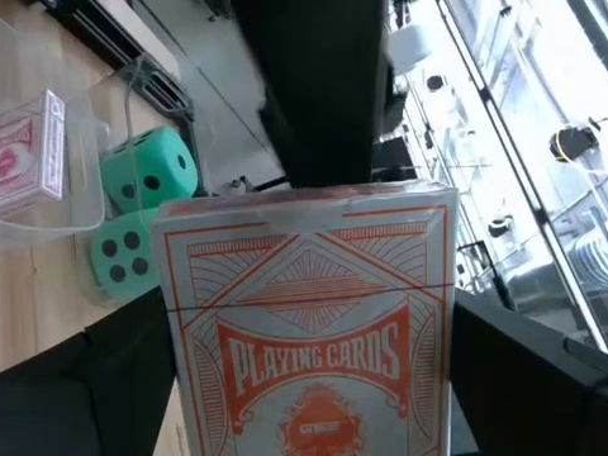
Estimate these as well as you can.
closer to camera (point (248, 155) vs the pack at (308, 336)) ... pack at (308, 336)
point (480, 215) camera depth (cm) ... 491
range to point (502, 150) (cm) ... 448
point (285, 355) range from camera (cm) ... 9
range to point (217, 393) (cm) ... 9
point (194, 82) depth value (cm) ... 363
point (200, 62) depth value (cm) ... 401
